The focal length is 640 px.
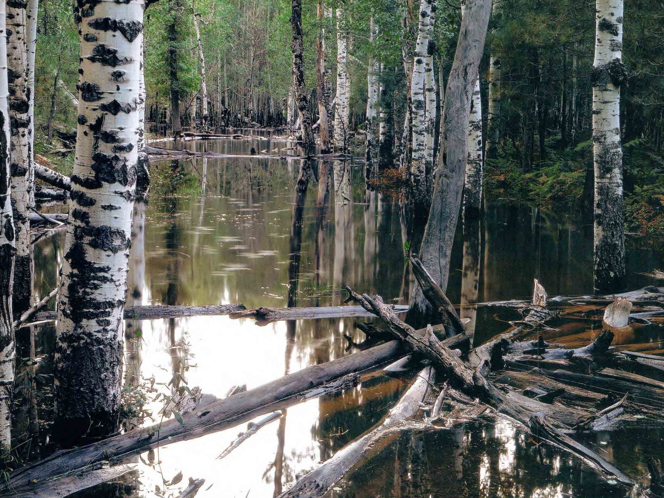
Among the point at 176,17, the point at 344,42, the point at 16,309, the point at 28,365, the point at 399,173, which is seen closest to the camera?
the point at 28,365

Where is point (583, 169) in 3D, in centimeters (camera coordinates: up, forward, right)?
(280, 2215, 889)

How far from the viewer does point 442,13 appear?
2202 centimetres

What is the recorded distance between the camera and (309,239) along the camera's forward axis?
47.4 ft

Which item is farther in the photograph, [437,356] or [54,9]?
[54,9]

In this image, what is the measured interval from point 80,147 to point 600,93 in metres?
7.92

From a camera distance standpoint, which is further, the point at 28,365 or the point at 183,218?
the point at 183,218

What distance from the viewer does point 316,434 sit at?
5.37m

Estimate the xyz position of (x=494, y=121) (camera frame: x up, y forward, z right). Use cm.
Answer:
(504, 2484, 643)

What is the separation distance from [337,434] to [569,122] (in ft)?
110

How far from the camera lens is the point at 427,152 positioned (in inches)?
712

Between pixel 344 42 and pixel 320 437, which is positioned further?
pixel 344 42

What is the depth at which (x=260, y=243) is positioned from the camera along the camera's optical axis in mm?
13727

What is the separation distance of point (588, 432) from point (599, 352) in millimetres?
1747

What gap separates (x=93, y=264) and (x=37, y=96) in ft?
62.3

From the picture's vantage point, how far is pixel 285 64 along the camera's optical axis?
222 ft

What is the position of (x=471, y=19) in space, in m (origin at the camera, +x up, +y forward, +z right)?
(2.84, 7.78, 1.72)

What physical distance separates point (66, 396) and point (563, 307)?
6.98 metres

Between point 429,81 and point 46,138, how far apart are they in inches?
528

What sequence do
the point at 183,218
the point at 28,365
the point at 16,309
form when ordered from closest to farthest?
the point at 28,365
the point at 16,309
the point at 183,218

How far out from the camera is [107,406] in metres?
4.88

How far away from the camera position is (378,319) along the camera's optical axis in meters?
8.74

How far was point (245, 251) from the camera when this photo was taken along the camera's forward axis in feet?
42.0
